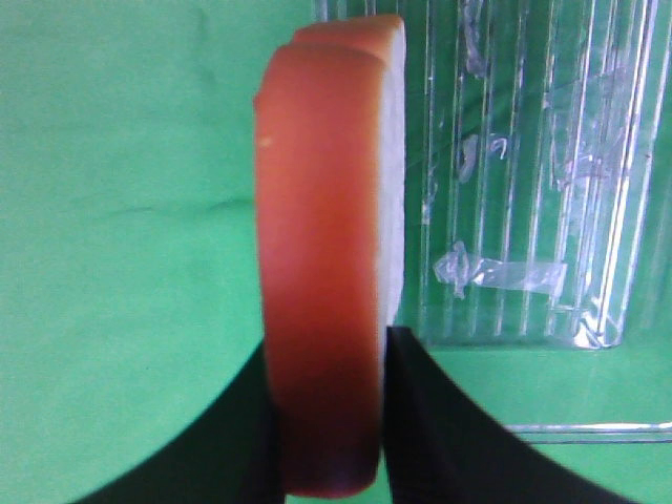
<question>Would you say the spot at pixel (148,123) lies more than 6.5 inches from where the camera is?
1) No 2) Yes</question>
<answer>2)</answer>
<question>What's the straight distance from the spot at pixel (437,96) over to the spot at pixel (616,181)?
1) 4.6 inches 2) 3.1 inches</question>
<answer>2)</answer>
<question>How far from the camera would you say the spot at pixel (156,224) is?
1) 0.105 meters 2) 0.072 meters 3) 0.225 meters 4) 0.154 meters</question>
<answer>3)</answer>
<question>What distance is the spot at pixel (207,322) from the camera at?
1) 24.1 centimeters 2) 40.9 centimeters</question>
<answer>1)</answer>
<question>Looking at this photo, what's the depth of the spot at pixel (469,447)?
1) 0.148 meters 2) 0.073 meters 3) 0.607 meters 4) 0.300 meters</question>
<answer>2)</answer>
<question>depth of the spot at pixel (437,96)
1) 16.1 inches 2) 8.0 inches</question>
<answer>2)</answer>
